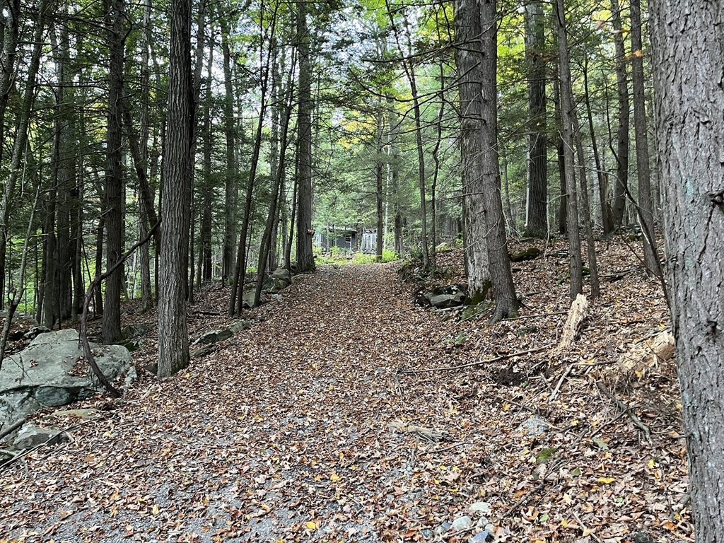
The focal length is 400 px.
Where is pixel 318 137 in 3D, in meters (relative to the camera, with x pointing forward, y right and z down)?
(19.83, -2.18, -6.72)

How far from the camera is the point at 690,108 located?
1830 mm

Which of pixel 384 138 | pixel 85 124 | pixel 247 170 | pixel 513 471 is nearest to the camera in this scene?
pixel 513 471

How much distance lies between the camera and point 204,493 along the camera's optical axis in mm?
4191

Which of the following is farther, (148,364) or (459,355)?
(148,364)

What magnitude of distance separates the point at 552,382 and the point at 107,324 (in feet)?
34.2

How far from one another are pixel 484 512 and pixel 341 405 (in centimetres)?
291

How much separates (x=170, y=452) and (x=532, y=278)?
7.97 m

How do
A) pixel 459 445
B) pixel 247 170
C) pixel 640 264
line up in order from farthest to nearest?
pixel 247 170
pixel 640 264
pixel 459 445

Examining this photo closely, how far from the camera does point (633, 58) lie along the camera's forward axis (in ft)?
23.5

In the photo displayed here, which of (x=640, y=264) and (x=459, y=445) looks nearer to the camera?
(x=459, y=445)

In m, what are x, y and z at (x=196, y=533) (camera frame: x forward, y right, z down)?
(3.64, -1.52, 2.41)

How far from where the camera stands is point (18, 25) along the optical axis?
5.77 metres

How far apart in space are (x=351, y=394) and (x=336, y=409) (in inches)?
19.9

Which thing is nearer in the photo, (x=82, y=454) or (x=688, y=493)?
(x=688, y=493)

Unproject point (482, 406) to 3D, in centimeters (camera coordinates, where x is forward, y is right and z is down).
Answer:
(534, 163, 182)

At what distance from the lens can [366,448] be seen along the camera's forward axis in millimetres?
4766

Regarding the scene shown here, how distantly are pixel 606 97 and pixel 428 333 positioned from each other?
7802 millimetres

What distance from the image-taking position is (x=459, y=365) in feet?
21.5

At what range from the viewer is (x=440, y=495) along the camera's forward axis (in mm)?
3801

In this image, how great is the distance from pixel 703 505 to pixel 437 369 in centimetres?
485

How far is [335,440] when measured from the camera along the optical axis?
5.05 m

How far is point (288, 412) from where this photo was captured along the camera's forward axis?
5.88m
